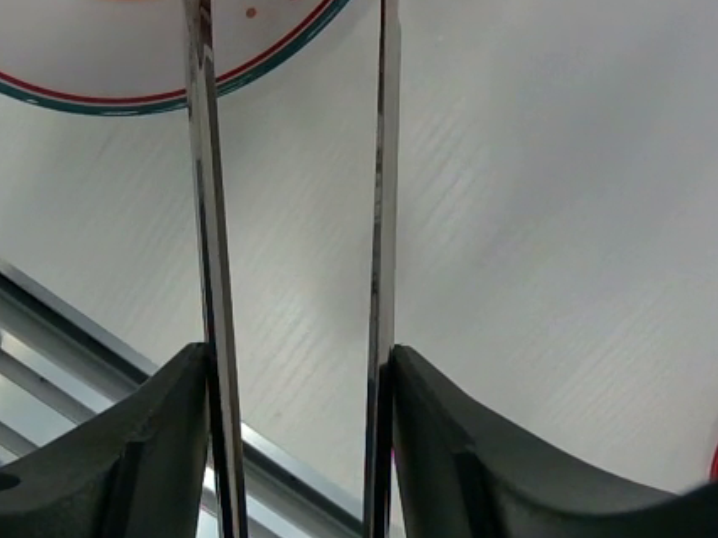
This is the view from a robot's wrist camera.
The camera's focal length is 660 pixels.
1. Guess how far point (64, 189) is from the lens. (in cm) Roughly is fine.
Along the camera's viewing axis, point (64, 189) is 24 centimeters out.
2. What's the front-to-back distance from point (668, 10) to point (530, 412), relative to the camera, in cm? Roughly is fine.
In this image, point (530, 412) is behind point (668, 10) by roughly 4 centimeters.
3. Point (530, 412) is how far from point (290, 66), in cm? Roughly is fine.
The 3D distance between point (290, 66) and point (530, 412) comes to 16 centimeters.
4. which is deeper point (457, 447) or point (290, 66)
Of point (457, 447) and point (290, 66), the more distant from the viewpoint is point (290, 66).
